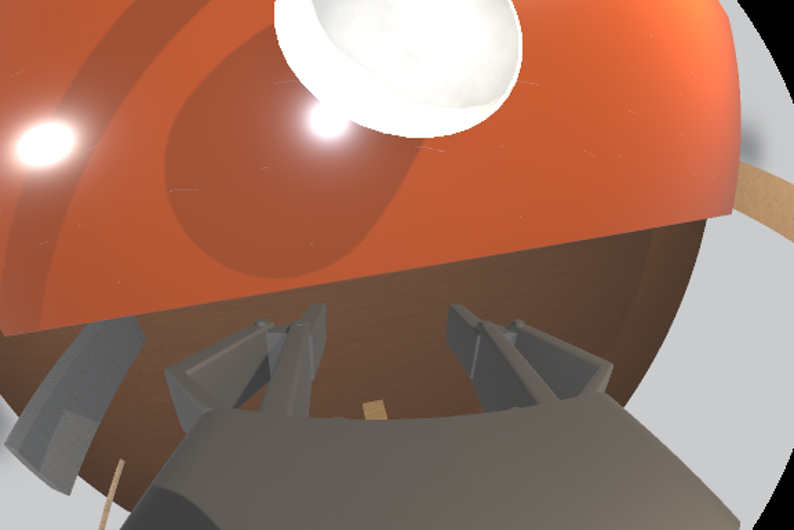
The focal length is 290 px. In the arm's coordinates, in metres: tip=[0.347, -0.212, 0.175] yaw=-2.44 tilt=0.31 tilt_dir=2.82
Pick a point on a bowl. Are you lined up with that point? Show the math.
Bowl: pixel (400, 35)
Going straight down, the gripper lands at: (357, 247)
Error right in the image ≈ 0.028 m
Error up in the image ≈ 0.170 m
Image right, in the arm's axes = (cos(yaw), sin(yaw)) = (cos(-2.44), sin(-2.44)) = (-0.764, -0.645)
Image up, in the arm's axes = (-sin(yaw), cos(yaw)) = (0.645, -0.764)
Move = error right × image right + error up × image up = 0.028 × (-0.764, -0.645) + 0.170 × (0.645, -0.764) = (0.088, -0.148) m
New position = tip + move = (0.347, -0.212) + (0.088, -0.148) = (0.435, -0.360) m
Distance to move = √(0.088² + (-0.148)²) = 0.172 m
Lined up (within 0.02 m)? 0.172 ≥ 0.02, so no
